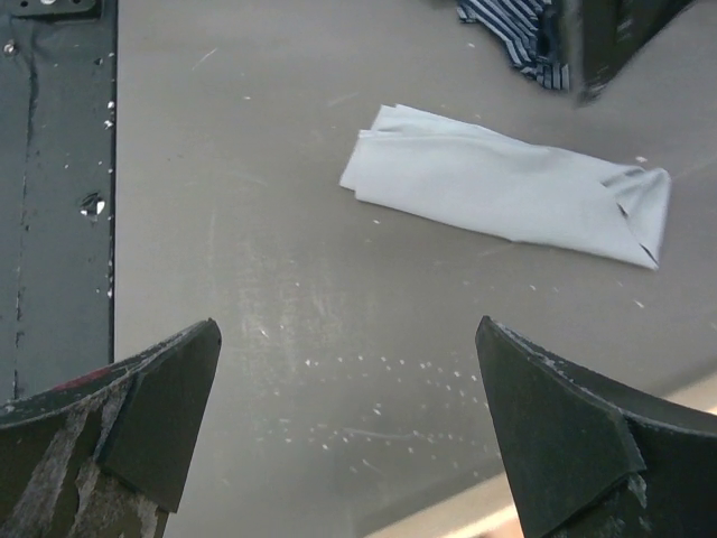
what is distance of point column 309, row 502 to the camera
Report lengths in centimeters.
28.4 cm.

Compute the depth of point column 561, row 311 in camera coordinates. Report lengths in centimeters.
31.1 cm.

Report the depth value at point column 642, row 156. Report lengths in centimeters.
33.6 cm.

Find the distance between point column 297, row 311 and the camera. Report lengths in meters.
0.309 m.

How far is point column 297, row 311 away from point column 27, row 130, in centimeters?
24.9 cm.

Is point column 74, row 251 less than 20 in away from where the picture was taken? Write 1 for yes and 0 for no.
1

